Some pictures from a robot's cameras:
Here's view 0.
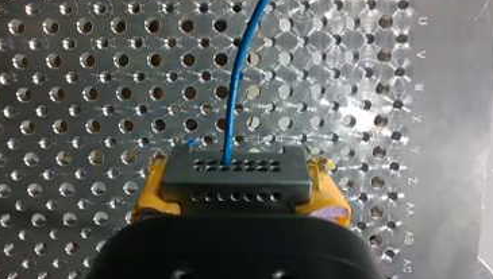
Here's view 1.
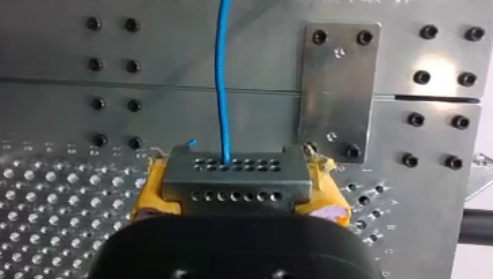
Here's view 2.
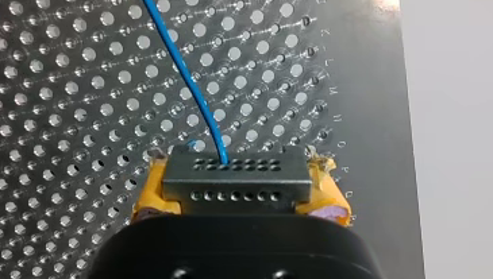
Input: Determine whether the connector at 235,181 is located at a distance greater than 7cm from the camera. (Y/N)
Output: Y
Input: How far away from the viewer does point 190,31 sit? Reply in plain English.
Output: Depth: 28.2cm.
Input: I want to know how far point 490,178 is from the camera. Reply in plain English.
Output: Estimated at 31.8cm.
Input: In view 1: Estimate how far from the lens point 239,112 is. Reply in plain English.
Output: It's 31.4cm away.
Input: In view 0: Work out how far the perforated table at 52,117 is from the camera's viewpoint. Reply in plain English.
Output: I'd estimate 24.8cm.
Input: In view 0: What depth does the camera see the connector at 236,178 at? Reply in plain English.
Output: That's 11.6cm.
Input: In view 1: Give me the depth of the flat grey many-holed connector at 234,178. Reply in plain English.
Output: Estimated at 11.6cm.
